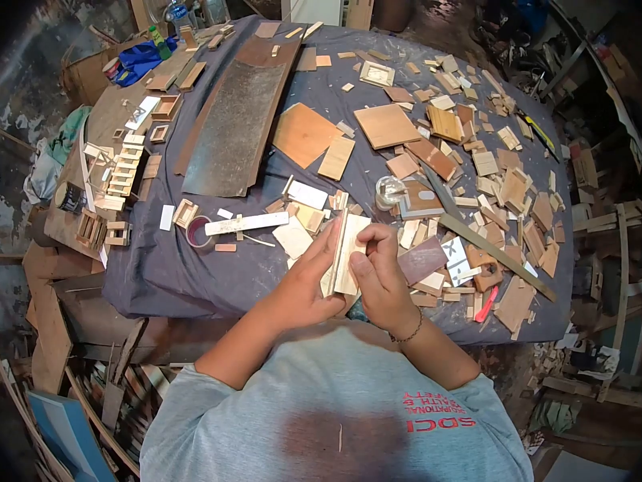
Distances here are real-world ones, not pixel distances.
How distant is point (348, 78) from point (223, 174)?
53.7cm

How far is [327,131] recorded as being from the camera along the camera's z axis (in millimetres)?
679

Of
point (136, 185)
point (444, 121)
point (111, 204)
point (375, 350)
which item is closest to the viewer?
point (375, 350)

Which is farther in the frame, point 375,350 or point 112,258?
point 112,258

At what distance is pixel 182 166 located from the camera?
62.5 centimetres

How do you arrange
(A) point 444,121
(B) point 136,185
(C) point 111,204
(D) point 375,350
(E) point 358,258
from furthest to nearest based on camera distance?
(A) point 444,121, (B) point 136,185, (C) point 111,204, (D) point 375,350, (E) point 358,258

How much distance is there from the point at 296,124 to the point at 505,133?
2.681ft

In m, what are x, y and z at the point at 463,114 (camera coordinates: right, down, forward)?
(0.484, -0.438, 0.661)

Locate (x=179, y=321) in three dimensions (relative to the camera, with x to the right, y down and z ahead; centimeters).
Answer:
(-64.9, 36.2, 95.0)

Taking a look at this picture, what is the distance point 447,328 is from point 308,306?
20.31 inches

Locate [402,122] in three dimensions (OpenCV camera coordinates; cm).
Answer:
(25.1, -36.8, 67.3)

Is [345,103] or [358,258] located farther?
[345,103]

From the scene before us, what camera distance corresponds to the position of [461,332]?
1.998 feet

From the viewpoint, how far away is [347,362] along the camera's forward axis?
0.955 feet

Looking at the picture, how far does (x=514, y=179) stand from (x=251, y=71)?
103.1 cm

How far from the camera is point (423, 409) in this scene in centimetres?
19.4

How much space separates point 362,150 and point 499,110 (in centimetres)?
70.2

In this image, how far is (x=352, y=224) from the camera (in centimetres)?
28.5

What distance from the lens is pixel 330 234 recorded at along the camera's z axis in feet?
0.98

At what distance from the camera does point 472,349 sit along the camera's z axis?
131.7cm

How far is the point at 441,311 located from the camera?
0.61 m

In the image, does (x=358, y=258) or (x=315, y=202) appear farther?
(x=315, y=202)

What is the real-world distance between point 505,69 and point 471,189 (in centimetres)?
212.0
